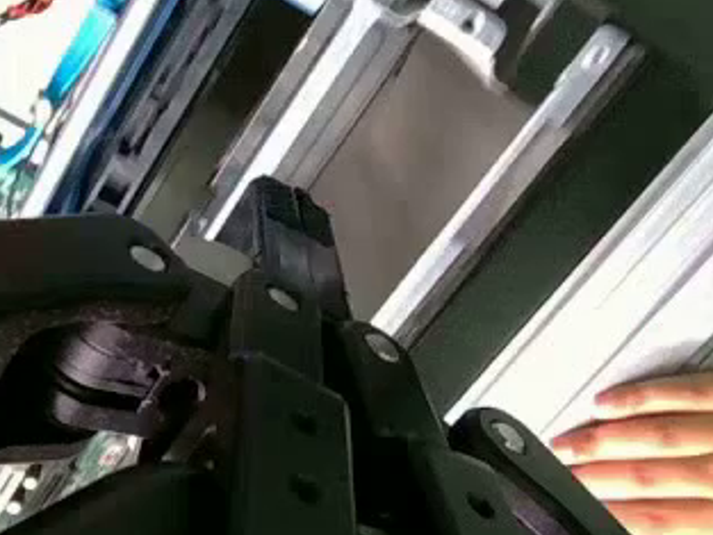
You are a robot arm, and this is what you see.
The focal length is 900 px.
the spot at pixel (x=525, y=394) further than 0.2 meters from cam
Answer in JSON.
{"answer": true}
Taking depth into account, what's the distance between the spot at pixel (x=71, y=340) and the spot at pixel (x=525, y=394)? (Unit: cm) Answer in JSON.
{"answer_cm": 35.9}
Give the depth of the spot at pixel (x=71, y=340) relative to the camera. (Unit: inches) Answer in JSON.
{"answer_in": 4.1}
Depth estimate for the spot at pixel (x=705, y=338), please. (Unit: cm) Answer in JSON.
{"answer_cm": 44.0}
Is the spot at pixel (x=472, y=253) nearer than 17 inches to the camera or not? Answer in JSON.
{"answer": true}
